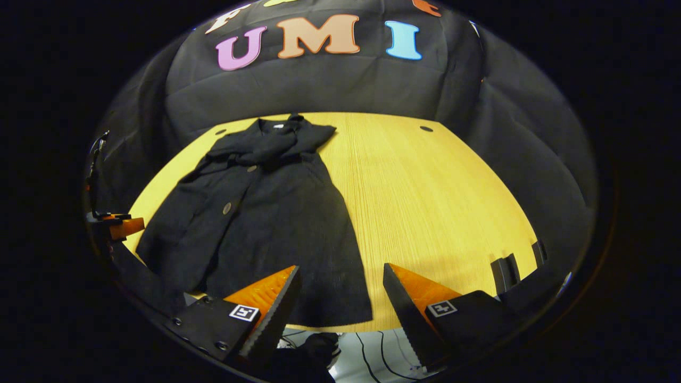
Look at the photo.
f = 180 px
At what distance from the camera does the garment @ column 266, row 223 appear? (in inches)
9.0
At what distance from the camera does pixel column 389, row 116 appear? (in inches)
24.5
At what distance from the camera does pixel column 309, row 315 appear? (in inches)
5.7
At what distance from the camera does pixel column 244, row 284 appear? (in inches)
6.3
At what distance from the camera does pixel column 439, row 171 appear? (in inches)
13.1
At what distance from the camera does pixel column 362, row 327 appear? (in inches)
5.4
